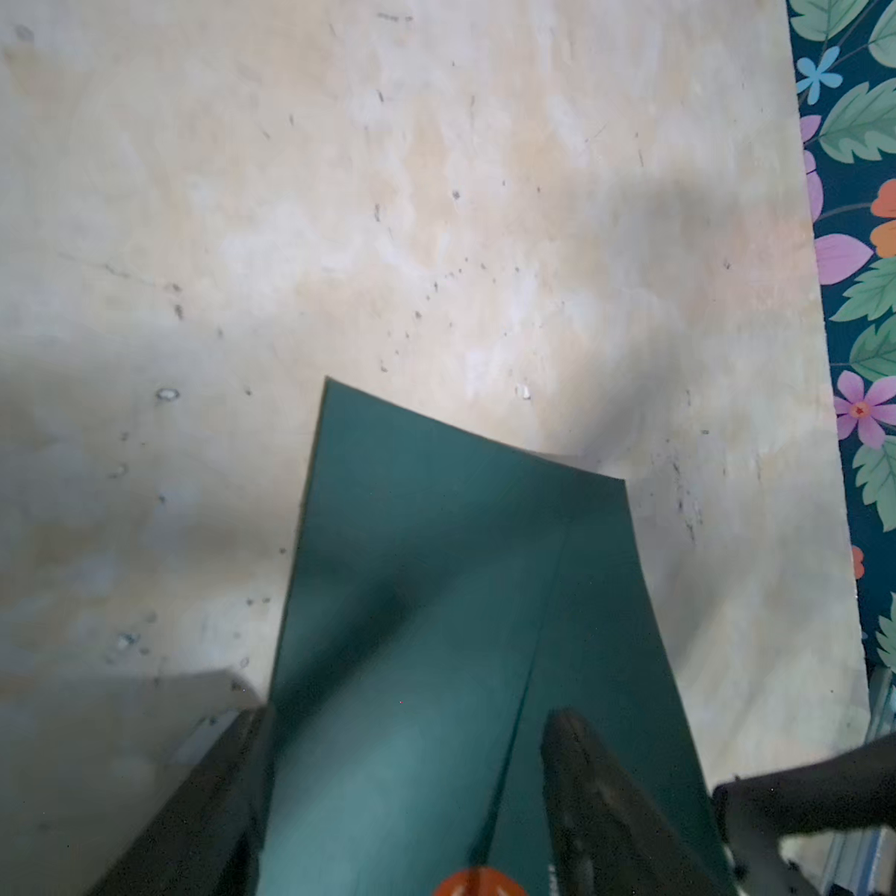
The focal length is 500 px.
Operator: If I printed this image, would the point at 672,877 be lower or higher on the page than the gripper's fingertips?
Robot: Lower.
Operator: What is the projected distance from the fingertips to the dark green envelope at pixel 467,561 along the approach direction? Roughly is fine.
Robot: 4 centimeters.
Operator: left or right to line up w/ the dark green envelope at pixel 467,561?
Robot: Right.
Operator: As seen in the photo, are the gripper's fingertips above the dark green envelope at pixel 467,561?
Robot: No.
